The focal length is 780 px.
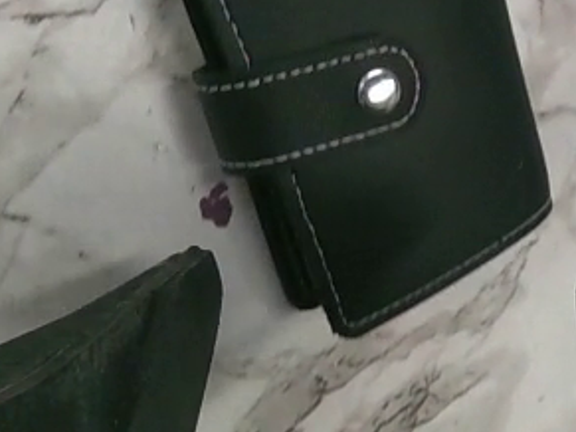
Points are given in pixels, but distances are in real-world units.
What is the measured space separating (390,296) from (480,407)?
67 millimetres

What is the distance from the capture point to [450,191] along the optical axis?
0.177 meters

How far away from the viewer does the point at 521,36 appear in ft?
0.676

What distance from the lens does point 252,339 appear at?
0.188m

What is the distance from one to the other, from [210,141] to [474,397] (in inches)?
4.27

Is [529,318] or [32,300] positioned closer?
[32,300]

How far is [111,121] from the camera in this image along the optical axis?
0.166 m

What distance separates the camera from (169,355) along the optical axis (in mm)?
130

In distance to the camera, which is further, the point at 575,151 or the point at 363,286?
the point at 575,151

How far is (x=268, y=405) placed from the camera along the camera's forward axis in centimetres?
19.3

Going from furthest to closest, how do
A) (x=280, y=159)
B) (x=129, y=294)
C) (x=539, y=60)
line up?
(x=539, y=60) → (x=280, y=159) → (x=129, y=294)

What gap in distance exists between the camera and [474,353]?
0.218 meters

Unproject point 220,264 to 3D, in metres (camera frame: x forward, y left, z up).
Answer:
(0.181, 0.014, -0.011)

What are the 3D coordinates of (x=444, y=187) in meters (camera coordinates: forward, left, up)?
(0.176, -0.036, 0.007)

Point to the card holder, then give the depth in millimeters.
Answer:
(347, 108), 159 millimeters

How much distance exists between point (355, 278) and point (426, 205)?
0.91 inches

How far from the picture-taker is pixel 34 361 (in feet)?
0.333

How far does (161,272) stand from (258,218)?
0.147 ft
